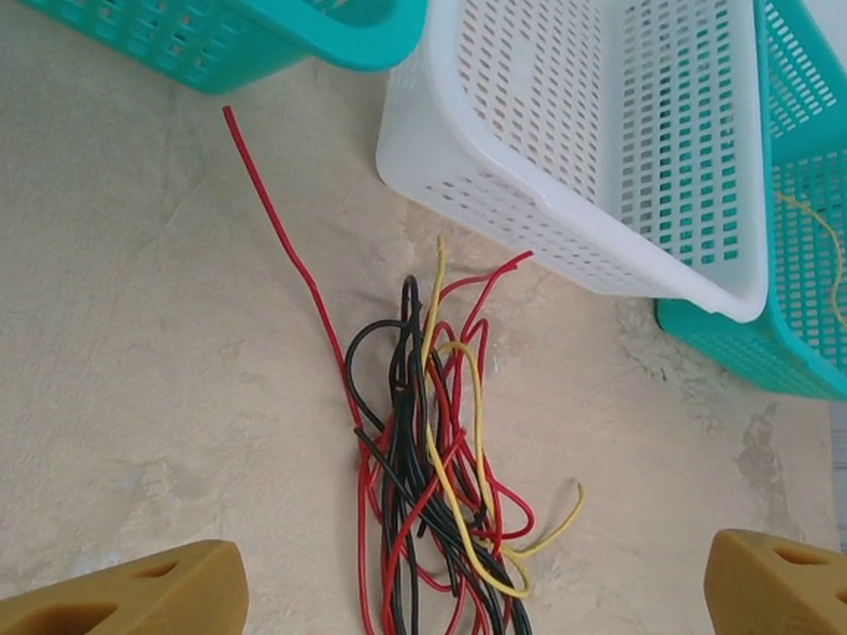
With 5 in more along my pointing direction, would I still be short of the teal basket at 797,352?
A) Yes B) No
A
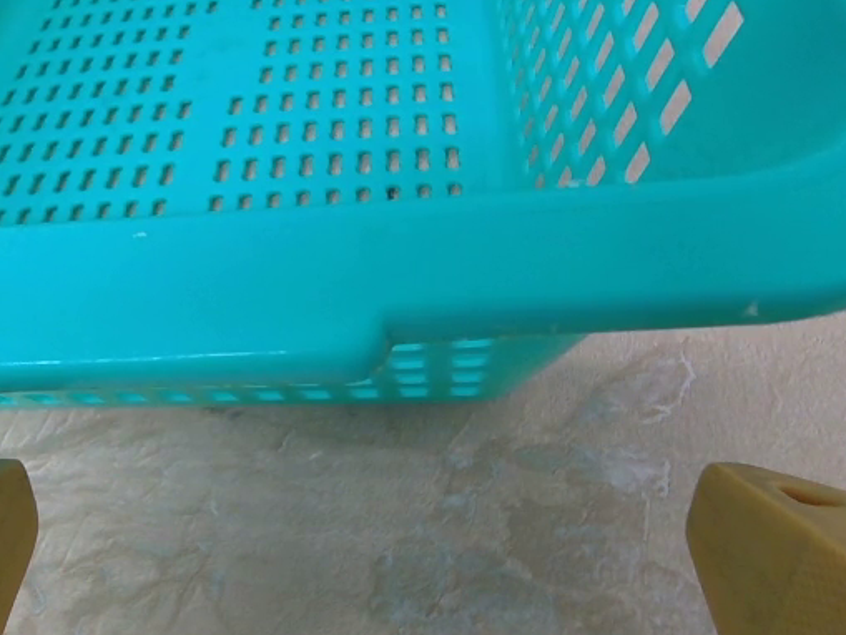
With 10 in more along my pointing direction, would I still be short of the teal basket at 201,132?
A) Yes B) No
B
